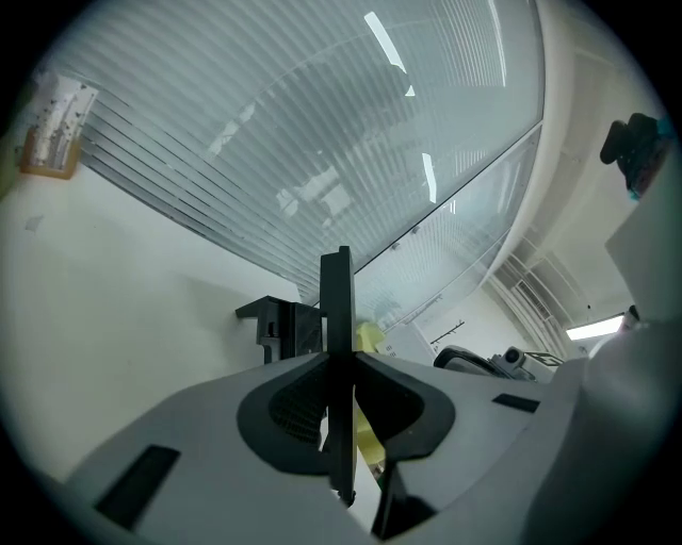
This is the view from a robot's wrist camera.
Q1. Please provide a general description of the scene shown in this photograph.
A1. The photograph is a wide, fisheye view of a bright indoor space, with a gripper in the foreground above a pale surface. Large glass panels with horizontal slats fill much of the upper part of the view. Some equipment and a bright light are visible towards the right.

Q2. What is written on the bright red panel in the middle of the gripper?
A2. The panel in the middle of the gripper is black, not red, and no writing is visible on it.

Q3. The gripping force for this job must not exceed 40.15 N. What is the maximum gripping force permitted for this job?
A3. 40.15 N

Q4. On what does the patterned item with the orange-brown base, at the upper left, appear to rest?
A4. On the pale surface

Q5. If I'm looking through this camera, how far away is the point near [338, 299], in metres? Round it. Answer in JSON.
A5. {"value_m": 0.11}

